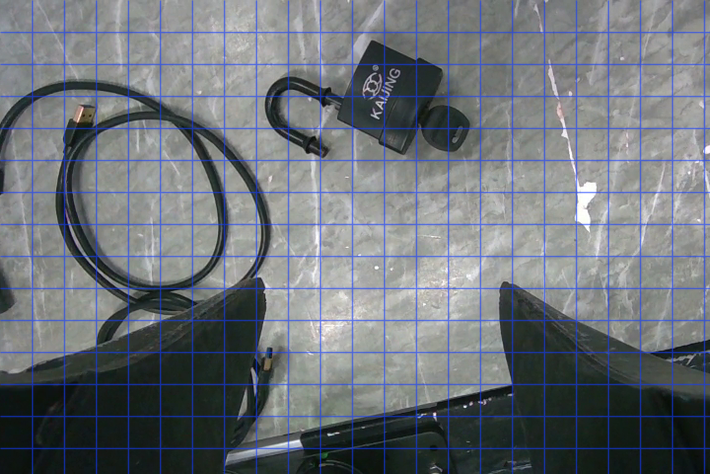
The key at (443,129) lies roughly 148 mm from the fingertips.
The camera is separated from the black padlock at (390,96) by 257 mm.
